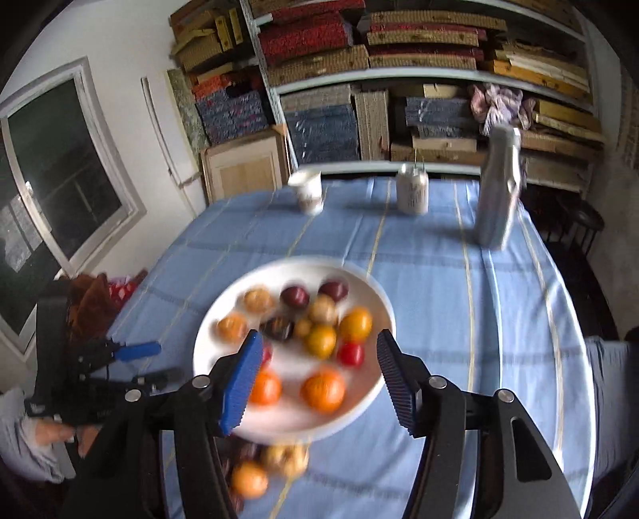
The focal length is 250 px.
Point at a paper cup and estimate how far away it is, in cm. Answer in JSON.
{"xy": [304, 183], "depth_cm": 49.4}
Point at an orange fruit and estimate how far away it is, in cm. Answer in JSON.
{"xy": [322, 390], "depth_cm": 21.5}
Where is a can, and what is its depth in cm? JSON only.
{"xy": [411, 183], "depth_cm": 41.1}
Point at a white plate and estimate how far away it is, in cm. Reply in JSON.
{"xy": [289, 420], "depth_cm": 22.6}
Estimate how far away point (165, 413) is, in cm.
6.1
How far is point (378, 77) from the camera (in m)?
0.90
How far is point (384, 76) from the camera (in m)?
0.88
